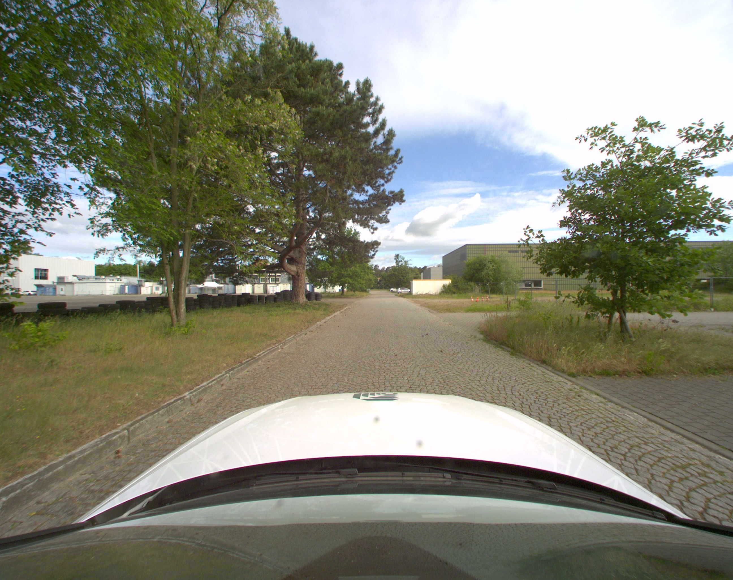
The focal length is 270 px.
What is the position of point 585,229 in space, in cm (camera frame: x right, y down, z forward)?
(497, -136, 638)

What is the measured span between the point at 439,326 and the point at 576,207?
5.94 meters

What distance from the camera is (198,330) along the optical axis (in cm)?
828

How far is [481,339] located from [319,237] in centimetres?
1900

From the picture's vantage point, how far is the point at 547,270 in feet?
24.1

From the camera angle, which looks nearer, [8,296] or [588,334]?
[8,296]

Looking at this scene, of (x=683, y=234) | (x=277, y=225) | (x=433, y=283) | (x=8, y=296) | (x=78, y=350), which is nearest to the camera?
(x=8, y=296)

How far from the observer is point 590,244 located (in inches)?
254

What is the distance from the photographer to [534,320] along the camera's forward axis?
32.9ft

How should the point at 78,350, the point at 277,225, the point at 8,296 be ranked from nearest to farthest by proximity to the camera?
the point at 8,296 → the point at 78,350 → the point at 277,225

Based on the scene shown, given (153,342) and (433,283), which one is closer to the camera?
(153,342)

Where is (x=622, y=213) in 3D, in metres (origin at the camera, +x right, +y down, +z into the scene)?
(5.50, -1.61, 6.03)

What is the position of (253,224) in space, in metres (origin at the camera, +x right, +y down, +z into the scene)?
(-3.74, -2.00, 8.68)

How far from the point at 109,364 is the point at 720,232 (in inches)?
487

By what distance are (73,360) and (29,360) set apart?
2.01 feet

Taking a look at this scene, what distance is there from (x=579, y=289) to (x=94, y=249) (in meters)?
12.1

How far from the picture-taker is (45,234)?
20.0 ft

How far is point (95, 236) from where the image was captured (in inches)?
305

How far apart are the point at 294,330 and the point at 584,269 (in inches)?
342

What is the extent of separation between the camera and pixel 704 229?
19.8 feet

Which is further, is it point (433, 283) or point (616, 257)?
point (433, 283)

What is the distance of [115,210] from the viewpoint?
5385 mm

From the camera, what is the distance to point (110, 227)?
7533mm
